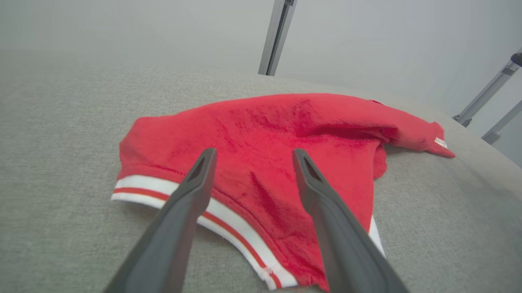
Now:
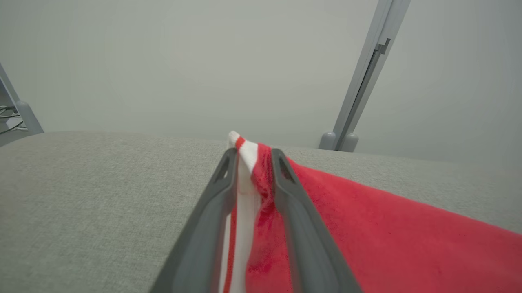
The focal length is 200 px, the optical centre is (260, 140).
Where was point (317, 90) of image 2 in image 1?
[241, 34]
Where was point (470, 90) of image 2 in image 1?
[358, 42]
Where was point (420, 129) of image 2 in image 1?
[324, 74]
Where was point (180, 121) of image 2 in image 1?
[113, 59]
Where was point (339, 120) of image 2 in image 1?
[261, 64]
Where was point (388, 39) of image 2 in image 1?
out of view
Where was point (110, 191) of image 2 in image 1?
[55, 70]
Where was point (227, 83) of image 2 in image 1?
[158, 21]
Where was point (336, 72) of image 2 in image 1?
[256, 18]
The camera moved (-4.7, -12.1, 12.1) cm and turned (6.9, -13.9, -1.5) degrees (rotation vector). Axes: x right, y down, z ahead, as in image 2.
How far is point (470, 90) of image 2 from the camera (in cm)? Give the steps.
Same point in image 1: (358, 42)
Lens distortion: too large to triangulate
Depth ≈ 50.8 cm
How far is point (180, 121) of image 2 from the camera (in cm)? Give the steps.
Same point in image 1: (113, 59)
Lens distortion: small
Corrected for the turn = (113, 59) rotated by (-6.9, 13.9, 1.5) degrees = (183, 91)
Disparity in y = 91 - 121 = -30 px
Pixels from centre = 91 - 140 = -49 px
Depth = (focal length · move down - pixels from centre · move ahead) / disparity = (200 · (-12.1) - (-49) · 12.1) / (-30) = (-2420 - (-592.9)) / (-30) = -1827.1 / (-30) = 60.9 cm
